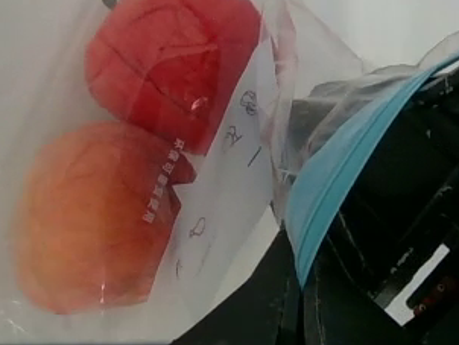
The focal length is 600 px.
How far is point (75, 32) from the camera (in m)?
0.233
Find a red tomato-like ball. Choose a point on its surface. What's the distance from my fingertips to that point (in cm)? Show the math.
Where the fingertips would meet: at (301, 246), depth ≈ 14.9 cm
Red tomato-like ball: at (166, 58), depth ≈ 21.0 cm
Forward = object depth - fingertip depth = 21.0 - 14.9 = 6.1 cm
Right of the fingertips ≈ -4.7 cm
Down from the fingertips ≈ -5.8 cm
Total distance = √(forward² + right² + down²) = √(6.1² + (-4.7)² + (-5.8)²) = 9.6 cm
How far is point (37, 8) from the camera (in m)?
0.225
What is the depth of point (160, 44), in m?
0.209
